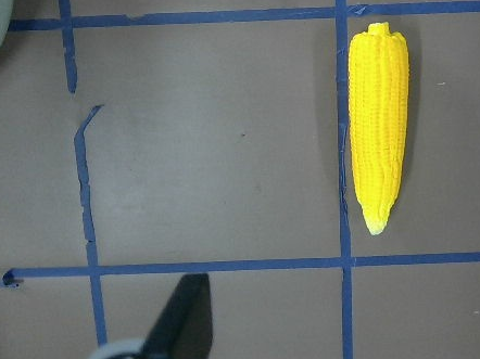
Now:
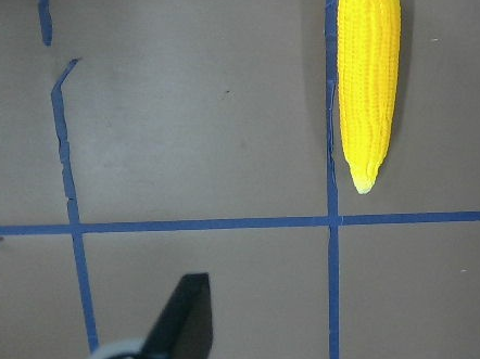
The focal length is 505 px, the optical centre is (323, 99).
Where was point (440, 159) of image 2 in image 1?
[450, 200]
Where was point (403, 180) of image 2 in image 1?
[415, 221]
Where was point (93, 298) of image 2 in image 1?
[109, 341]
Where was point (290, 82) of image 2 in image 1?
[303, 126]
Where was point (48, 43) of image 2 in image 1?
[72, 91]
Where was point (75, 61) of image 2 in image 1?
[98, 107]
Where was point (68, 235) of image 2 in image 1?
[87, 278]
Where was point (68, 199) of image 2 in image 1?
[88, 241]
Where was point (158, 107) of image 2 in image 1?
[175, 151]
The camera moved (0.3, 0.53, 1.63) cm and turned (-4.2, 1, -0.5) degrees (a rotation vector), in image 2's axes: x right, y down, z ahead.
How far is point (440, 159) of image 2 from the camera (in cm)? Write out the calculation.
Same point in image 1: (450, 200)
Lens distortion: small
Corrected for the turn = (450, 200) rotated by (4.2, -1, 0.5) degrees = (439, 163)
Shift in y = 163 − 159 = 4 px, too small to triangulate
Estimated depth ≈ 47.0 cm
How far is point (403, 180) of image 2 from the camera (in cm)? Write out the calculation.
Same point in image 1: (415, 221)
Lens distortion: small
Corrected for the turn = (415, 221) rotated by (4.2, -1, 0.5) degrees = (404, 183)
Shift in y = 183 − 180 = 3 px, too small to triangulate
Estimated depth ≈ 47.4 cm
